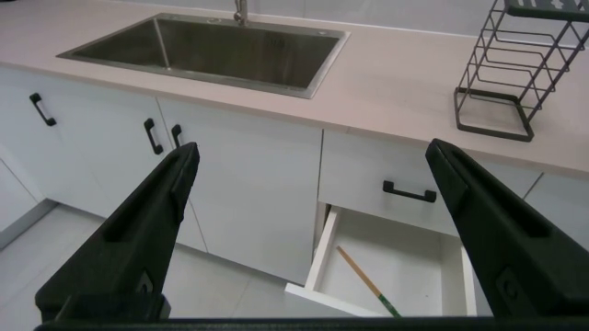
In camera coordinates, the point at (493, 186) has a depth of 10 centimeters.
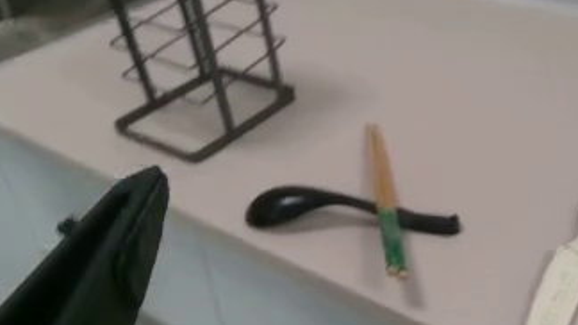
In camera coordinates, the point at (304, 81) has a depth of 66 centimeters.
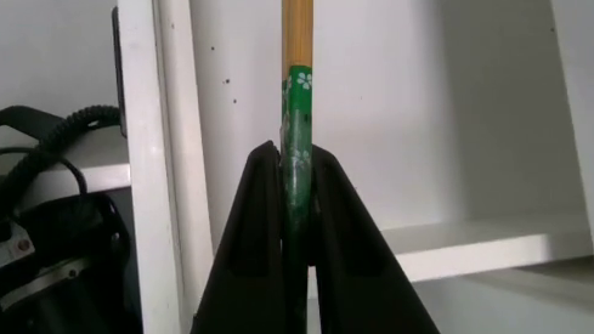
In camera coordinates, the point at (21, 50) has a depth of 64 centimeters.
